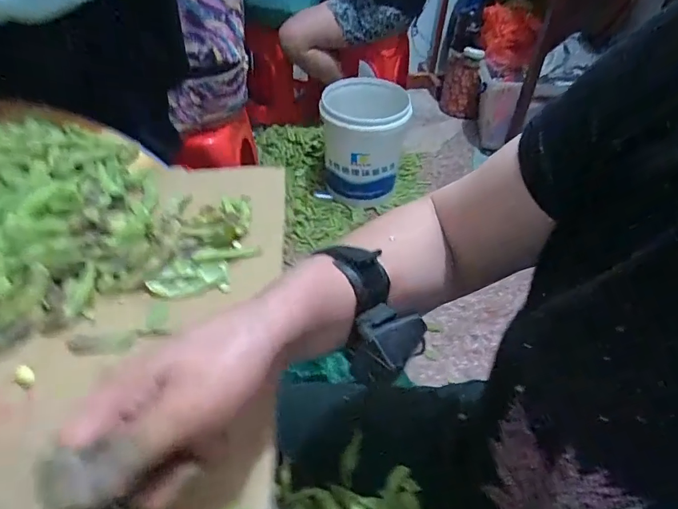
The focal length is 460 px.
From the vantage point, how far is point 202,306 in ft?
1.258

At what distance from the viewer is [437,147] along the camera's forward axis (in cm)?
193.8

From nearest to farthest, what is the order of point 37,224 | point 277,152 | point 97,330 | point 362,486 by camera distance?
point 97,330 < point 37,224 < point 362,486 < point 277,152

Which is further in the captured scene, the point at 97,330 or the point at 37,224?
the point at 37,224

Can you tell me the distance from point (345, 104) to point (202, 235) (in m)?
1.165

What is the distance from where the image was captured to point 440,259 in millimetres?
391

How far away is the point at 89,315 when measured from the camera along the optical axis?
1.186 feet

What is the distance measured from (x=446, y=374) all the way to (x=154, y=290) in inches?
37.99

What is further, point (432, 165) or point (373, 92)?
point (432, 165)

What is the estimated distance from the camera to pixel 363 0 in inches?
61.88

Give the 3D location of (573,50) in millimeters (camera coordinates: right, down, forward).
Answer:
(915, -799, 1785)

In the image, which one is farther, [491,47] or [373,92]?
[491,47]

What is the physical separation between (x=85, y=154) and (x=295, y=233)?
1.036 metres

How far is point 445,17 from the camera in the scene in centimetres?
214.8

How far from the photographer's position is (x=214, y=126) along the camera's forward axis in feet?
3.660

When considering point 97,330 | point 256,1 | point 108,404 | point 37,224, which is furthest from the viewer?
point 256,1

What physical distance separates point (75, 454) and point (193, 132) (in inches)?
38.61

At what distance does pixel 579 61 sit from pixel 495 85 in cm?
37.0

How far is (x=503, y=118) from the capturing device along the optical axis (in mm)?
1787

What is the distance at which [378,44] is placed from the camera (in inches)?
71.49

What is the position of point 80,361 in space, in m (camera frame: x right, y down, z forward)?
(-0.191, 0.079, 0.337)

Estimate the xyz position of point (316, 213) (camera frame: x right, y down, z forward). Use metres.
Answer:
(-0.077, -0.142, 1.565)

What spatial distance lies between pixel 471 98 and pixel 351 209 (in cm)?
95.2
